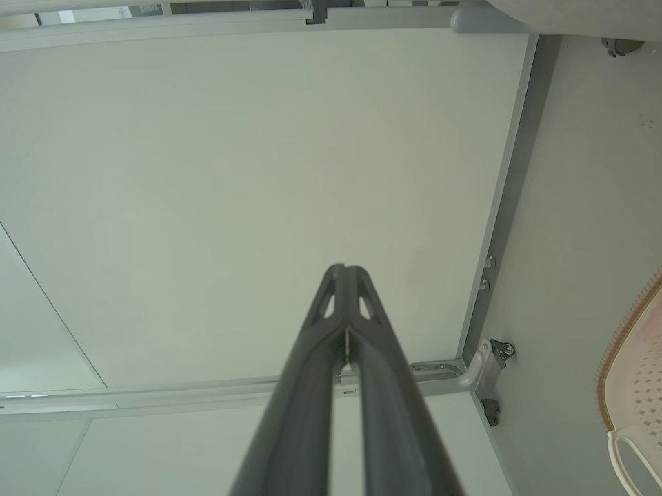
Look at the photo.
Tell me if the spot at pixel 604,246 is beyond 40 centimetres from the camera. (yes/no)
yes
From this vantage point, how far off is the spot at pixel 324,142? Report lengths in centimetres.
71.4 centimetres
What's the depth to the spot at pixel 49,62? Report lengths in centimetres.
60.5 centimetres
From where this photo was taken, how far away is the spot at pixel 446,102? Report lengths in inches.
26.8 inches
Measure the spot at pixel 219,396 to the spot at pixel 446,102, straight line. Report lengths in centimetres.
101.2 centimetres
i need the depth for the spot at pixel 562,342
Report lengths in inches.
27.6 inches
